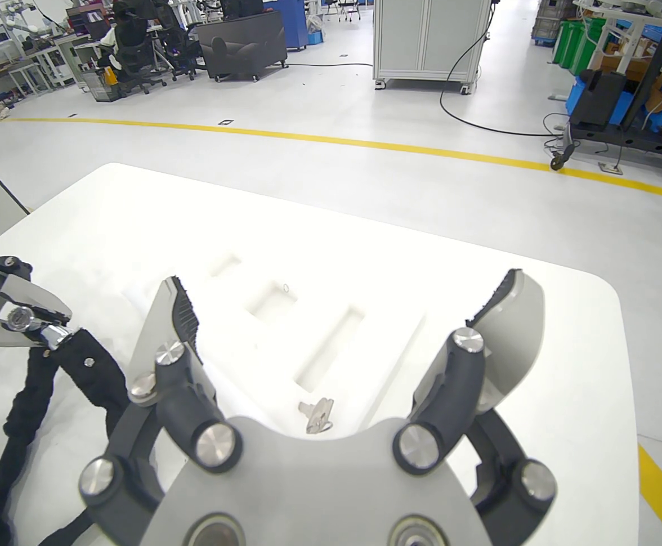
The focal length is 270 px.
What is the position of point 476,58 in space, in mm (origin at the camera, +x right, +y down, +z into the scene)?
(1280, -1890, 2223)

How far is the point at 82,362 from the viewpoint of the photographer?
21.4 cm

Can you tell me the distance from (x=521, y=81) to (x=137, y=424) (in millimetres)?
3835

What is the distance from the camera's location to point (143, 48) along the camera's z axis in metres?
3.40

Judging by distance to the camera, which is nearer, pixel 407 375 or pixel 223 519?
pixel 223 519

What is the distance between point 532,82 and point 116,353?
386.2 centimetres

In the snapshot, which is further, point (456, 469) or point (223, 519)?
point (456, 469)

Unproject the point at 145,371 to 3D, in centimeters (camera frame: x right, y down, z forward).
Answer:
(-5.8, 3.1, 8.2)

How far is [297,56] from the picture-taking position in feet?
12.85

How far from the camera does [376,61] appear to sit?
8.039 feet

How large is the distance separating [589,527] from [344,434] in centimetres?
20.6

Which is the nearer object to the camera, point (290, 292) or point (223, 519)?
point (223, 519)

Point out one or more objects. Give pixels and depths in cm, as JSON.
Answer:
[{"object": "small silver key", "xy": [316, 416], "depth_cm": 21.8}, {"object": "white foam tray", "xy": [396, 340], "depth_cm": 25.0}]

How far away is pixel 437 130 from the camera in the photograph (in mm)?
1972

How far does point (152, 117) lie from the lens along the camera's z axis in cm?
279.8

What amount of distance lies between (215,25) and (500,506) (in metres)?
4.42

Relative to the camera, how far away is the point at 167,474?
0.22 m

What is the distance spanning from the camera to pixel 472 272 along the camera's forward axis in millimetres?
337
